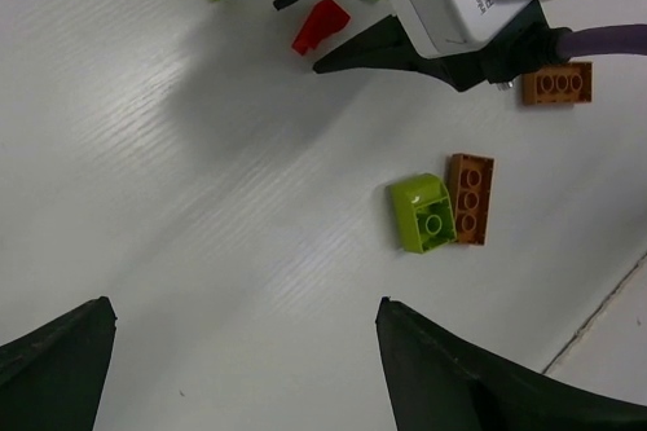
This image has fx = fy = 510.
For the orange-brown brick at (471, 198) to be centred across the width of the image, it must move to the left.
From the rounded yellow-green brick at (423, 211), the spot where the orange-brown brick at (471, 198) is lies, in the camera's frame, 4.2 centimeters right, 1.1 centimeters up and 2.3 centimeters forward.
